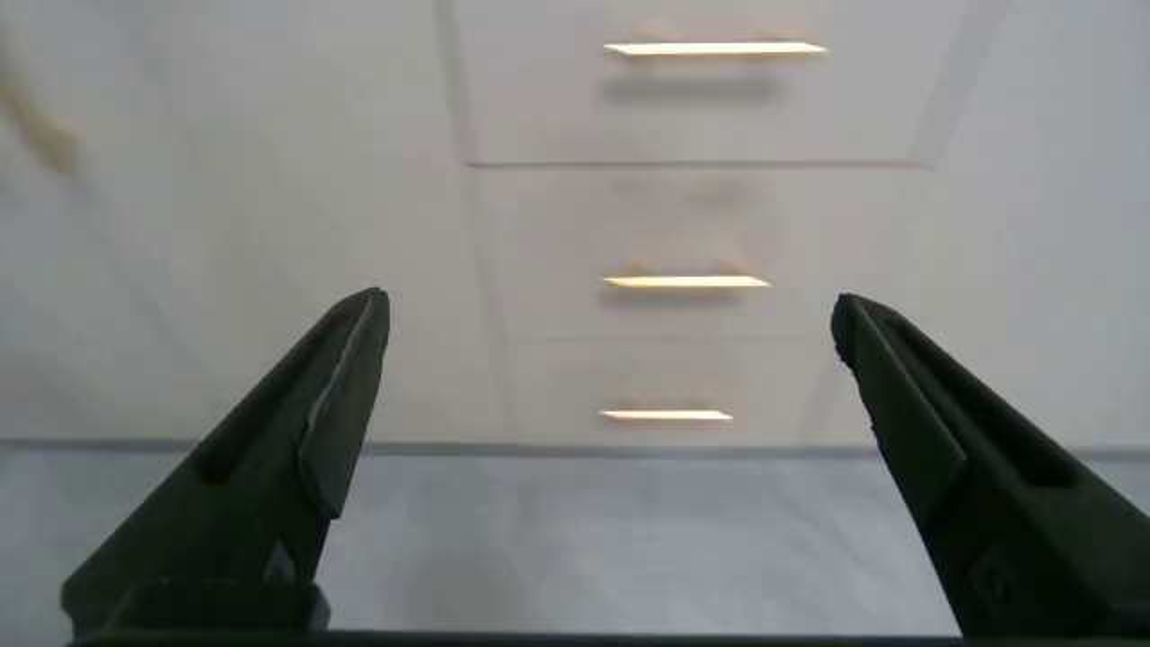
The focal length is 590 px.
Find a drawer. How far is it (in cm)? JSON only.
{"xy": [572, 105], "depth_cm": 48.1}
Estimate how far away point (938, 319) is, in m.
0.663
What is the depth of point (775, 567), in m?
0.788
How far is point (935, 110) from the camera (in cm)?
48.1
